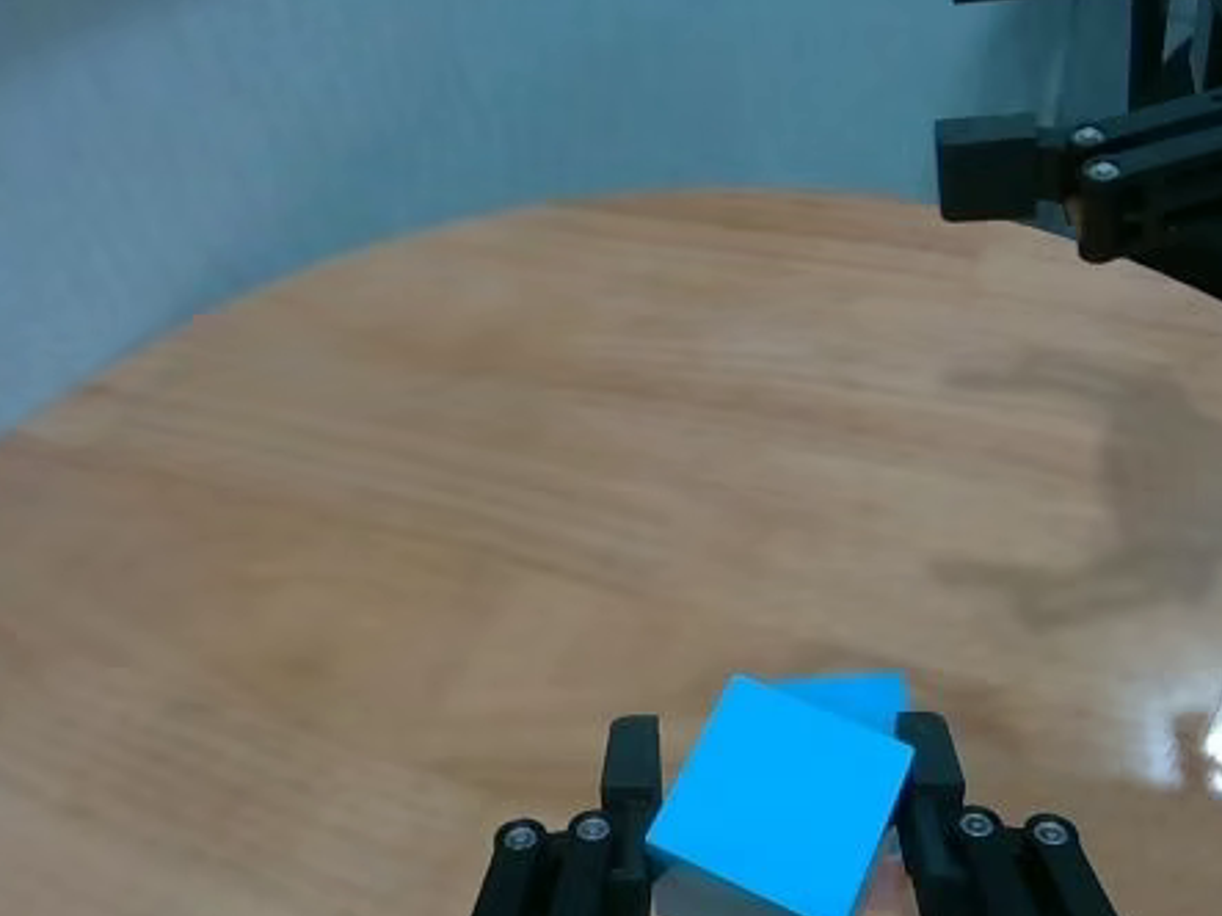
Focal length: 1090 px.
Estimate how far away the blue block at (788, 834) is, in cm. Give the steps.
Actual size ≈ 2.9 cm
Opposite edges: (675, 785), (870, 870)
Apparent size = √((870 - 675)² + (870 - 785)²) = 213 px
Distance = focal length × actual size / apparent size = 1090 × 2.9 / 213 = 14.8 cm
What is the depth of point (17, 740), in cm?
32.9
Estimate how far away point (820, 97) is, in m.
0.860
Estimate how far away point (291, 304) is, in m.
0.472
